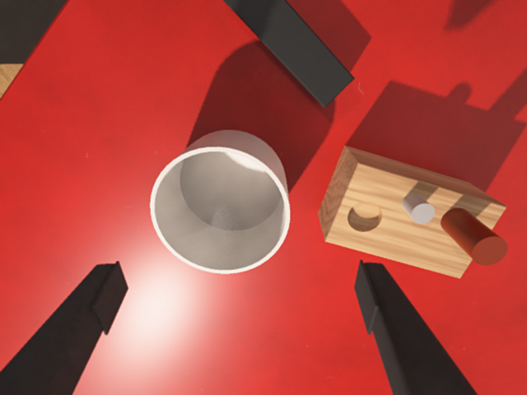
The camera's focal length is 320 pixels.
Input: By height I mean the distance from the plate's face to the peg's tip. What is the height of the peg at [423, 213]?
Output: 0.013m
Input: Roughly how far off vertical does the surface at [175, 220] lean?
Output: 1 degree
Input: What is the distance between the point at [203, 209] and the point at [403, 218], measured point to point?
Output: 0.122m
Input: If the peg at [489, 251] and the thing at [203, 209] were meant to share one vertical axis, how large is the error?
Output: 0.124m
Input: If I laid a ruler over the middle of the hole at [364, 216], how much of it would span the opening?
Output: 0.018m
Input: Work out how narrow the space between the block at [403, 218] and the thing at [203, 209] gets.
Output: 0.024m
